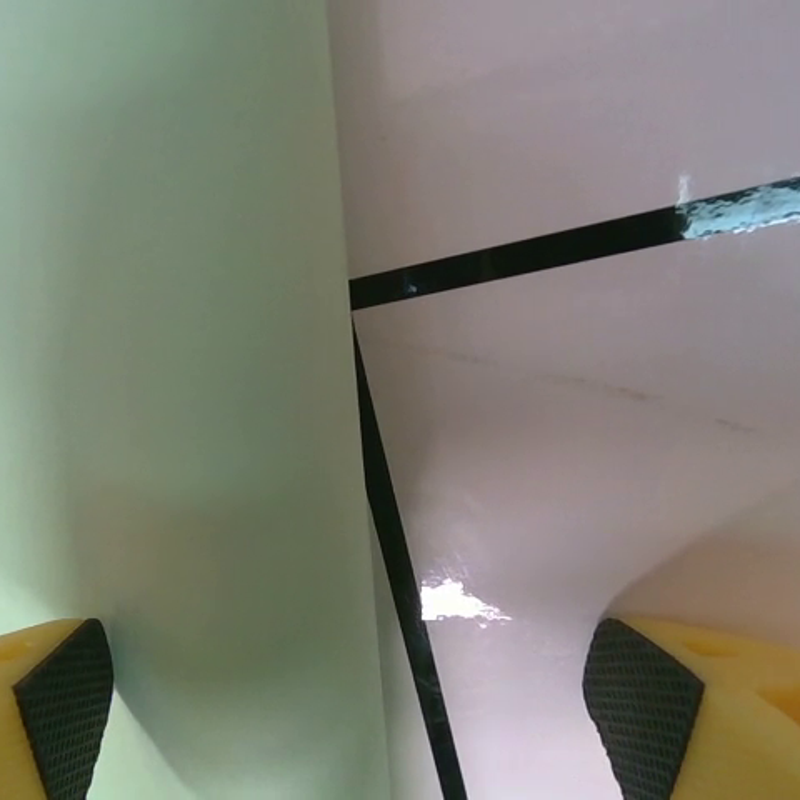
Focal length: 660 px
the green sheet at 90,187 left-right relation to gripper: Left
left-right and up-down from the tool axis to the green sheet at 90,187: Left 37 mm; up 59 mm
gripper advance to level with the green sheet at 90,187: 27 mm
